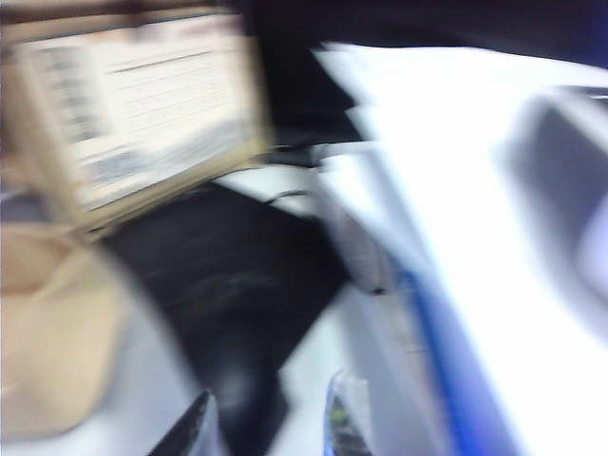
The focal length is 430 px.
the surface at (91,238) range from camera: 0.310 m
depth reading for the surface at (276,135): 0.463 m
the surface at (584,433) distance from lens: 0.134 m
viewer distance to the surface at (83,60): 0.293 m
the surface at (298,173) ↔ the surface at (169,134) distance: 0.133 m
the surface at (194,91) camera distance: 0.360 m
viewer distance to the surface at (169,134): 0.348 m
